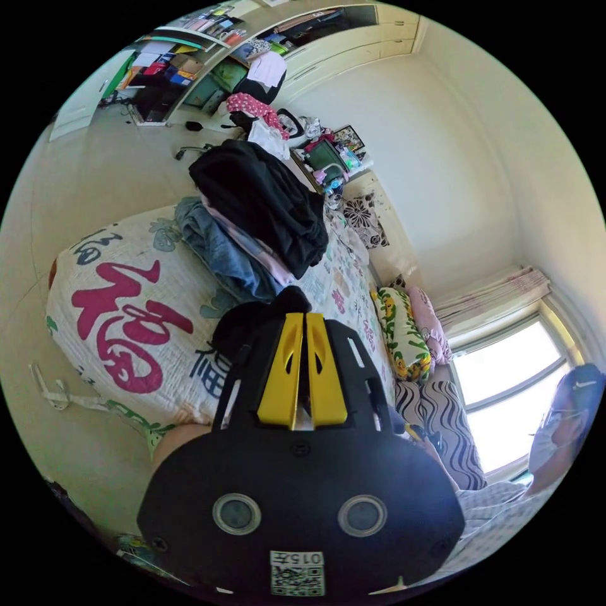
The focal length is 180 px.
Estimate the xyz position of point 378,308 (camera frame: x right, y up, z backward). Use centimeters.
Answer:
(62.0, 0.2, -143.8)

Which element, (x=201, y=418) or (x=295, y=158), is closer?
(x=201, y=418)

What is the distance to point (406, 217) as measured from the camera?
1639mm

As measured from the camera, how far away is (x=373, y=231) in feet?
5.24

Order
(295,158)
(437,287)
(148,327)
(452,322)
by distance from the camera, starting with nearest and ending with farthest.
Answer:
(148,327)
(295,158)
(452,322)
(437,287)

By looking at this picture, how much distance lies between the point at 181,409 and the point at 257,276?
0.23 m

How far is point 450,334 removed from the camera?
1.48 m

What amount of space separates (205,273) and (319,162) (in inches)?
67.48

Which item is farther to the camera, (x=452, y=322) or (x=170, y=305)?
(x=452, y=322)

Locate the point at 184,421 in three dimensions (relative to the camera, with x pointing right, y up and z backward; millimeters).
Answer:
(-165, -154, -178)

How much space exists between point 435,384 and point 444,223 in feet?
5.77

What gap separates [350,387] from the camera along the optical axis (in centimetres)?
7.1

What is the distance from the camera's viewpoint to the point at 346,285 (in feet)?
3.26

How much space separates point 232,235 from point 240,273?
61 millimetres

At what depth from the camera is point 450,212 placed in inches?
57.17

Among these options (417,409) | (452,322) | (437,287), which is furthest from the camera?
(437,287)

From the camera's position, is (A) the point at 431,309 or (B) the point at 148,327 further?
(A) the point at 431,309

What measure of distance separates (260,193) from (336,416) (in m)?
0.22

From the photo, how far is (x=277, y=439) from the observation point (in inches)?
1.90

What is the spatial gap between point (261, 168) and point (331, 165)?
5.464 ft

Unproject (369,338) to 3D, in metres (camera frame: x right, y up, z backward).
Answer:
(0.375, -0.169, -0.994)

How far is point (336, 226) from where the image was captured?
1.30 metres

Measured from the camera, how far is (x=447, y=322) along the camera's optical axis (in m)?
1.58
